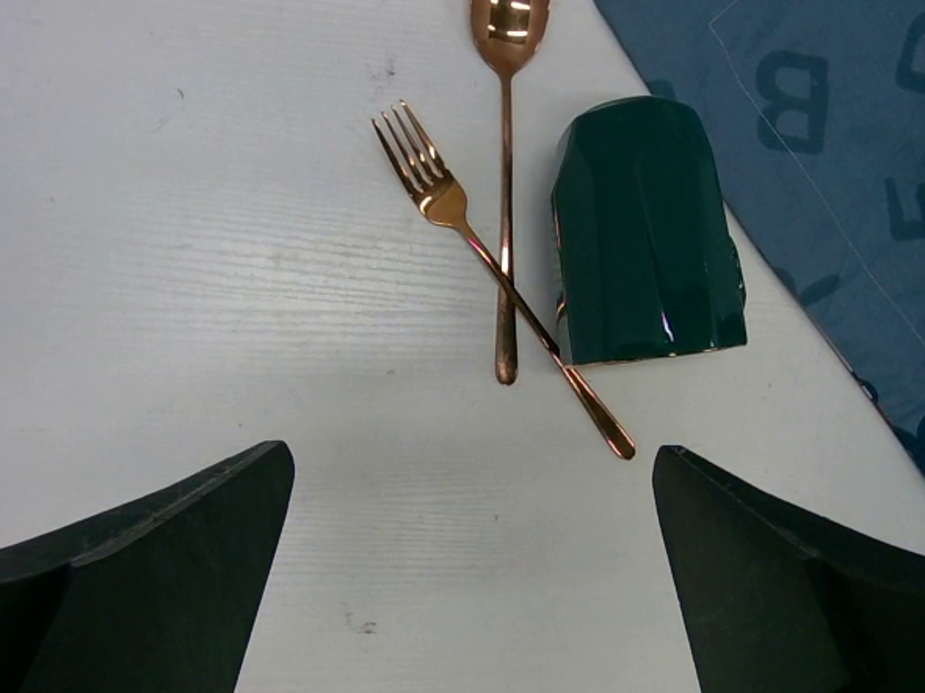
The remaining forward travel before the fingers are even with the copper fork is 18 cm.
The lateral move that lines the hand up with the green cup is 7 cm right.
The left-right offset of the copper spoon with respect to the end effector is 1 cm right.
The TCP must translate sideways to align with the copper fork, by 3 cm left.
